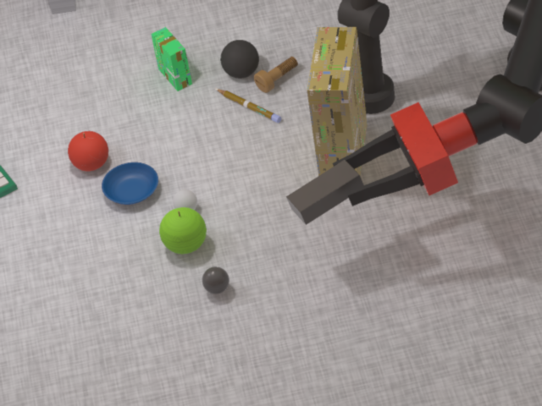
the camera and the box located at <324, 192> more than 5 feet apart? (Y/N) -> Y
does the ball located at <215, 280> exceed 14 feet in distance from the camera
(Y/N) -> N
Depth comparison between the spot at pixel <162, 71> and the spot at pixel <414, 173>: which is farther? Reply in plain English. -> Farther: the spot at pixel <162, 71>
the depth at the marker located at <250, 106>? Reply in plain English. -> Depth: 11.0 feet.
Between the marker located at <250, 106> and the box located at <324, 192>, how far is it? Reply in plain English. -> About 1.3 feet, straight-line.
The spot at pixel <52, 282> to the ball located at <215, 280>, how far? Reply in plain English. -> Around 0.9 feet.
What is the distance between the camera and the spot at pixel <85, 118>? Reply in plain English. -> The spot at pixel <85, 118> sits about 11.1 feet away.
